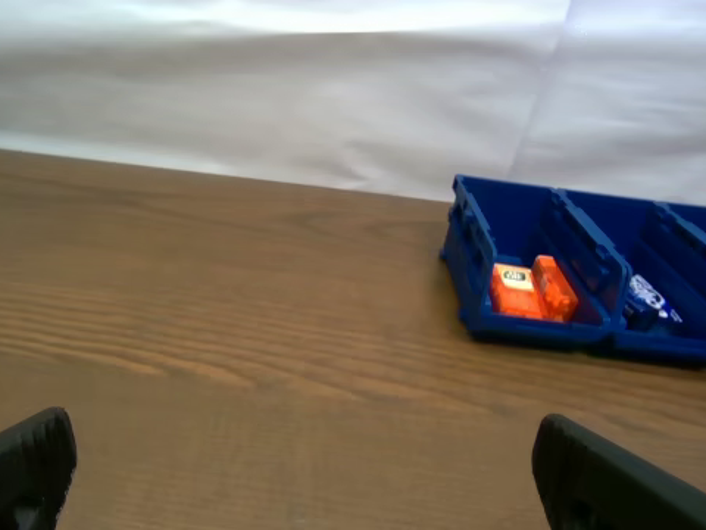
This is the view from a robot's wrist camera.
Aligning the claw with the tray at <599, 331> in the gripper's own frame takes 21cm to the right and 13cm down.
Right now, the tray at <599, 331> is 34cm from the gripper tips.
